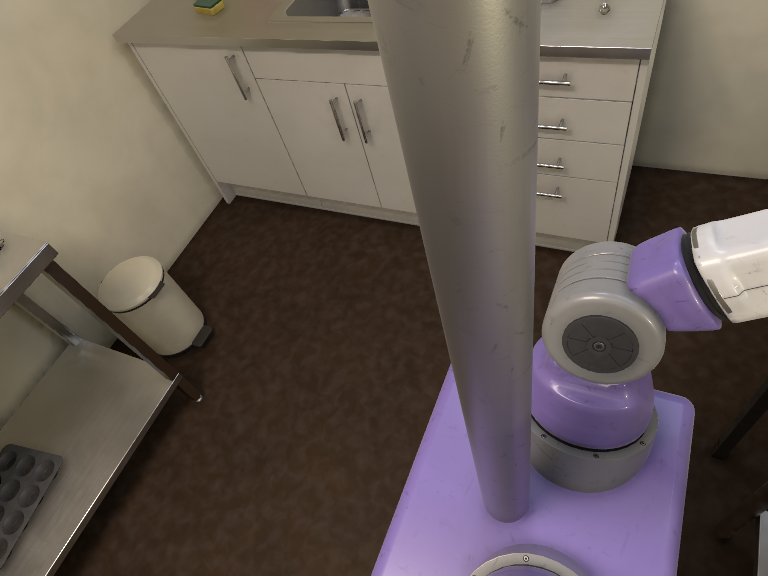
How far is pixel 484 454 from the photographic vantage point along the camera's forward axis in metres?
0.429

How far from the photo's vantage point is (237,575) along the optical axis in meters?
1.629

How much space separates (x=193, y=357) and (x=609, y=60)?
1.782 metres

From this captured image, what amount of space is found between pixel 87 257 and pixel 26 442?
704 millimetres

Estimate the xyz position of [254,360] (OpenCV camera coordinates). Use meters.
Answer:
(-0.505, 0.283, 2.085)

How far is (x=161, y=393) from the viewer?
1.840 m

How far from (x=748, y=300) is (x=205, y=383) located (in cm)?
194.0

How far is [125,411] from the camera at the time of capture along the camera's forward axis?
182.7cm

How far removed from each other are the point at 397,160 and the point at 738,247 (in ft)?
5.243

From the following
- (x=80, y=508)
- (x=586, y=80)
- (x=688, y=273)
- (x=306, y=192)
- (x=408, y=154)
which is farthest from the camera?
(x=306, y=192)

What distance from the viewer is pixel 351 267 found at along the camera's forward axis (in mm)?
2262

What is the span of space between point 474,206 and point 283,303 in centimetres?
207.5

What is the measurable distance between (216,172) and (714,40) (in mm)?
2027

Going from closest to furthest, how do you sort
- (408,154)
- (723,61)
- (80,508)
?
(408,154) → (80,508) → (723,61)

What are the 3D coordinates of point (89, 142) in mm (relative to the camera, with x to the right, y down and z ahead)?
(-1107, -547, 2008)

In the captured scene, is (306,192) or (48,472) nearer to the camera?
(48,472)

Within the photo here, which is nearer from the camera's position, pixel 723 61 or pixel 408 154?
pixel 408 154

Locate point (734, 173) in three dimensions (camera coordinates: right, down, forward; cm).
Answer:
(138.7, -45.3, 211.4)

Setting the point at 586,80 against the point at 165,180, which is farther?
the point at 165,180

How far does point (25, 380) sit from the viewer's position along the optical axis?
197.0cm

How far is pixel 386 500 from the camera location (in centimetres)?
166.7

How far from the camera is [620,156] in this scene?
1570mm

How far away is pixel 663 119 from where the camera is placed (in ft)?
6.722
